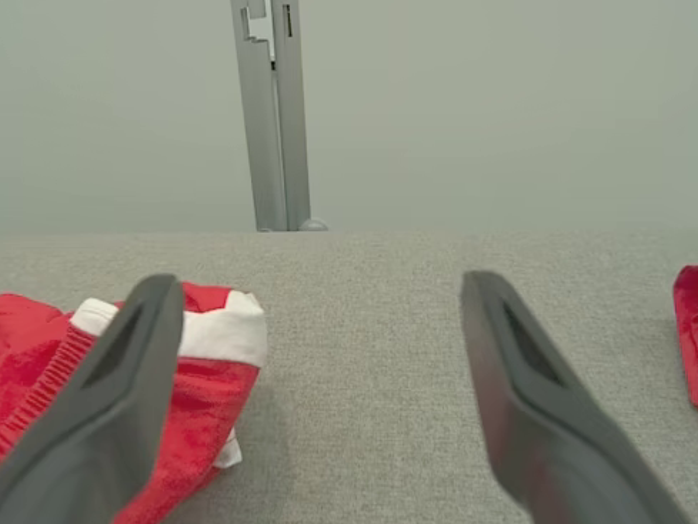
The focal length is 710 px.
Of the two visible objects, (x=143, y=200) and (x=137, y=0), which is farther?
(x=143, y=200)

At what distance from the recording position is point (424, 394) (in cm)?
35.0

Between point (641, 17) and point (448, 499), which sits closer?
point (448, 499)

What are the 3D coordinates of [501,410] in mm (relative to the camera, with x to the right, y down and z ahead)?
(18, 18, 88)

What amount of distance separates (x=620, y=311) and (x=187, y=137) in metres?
0.572

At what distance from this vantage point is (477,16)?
766 mm

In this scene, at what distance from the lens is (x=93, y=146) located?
849mm

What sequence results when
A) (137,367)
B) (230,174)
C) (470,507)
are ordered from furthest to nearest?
(230,174), (470,507), (137,367)

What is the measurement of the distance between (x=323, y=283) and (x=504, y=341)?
0.366 metres

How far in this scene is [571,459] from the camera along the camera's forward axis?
0.255ft

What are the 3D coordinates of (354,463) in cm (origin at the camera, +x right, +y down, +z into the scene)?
(0.2, 8.7, 31.0)

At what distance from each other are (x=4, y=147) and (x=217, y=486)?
717 mm

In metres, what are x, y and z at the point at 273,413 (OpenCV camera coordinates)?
(-0.036, 0.073, 0.339)

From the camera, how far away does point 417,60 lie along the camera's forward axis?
0.793m

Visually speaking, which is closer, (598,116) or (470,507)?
(470,507)

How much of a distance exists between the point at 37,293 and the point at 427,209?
51.8 cm

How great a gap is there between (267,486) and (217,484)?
2.1 centimetres

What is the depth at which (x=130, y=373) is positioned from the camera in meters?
0.086

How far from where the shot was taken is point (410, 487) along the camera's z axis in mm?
299

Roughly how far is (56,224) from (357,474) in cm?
72.3

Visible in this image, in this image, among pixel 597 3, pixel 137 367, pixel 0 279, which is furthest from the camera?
pixel 597 3

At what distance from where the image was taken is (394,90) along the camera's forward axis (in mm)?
810

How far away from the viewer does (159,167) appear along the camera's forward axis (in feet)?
2.806
